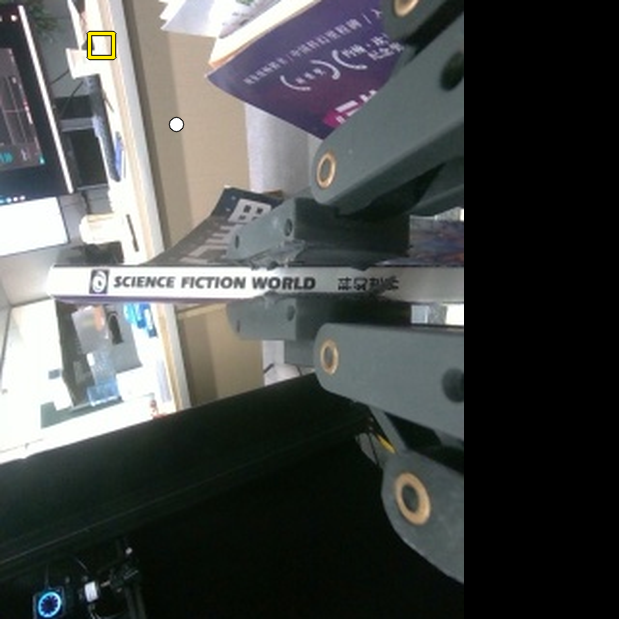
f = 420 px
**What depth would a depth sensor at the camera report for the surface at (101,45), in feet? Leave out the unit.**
4.1

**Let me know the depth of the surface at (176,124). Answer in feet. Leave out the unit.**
4.3

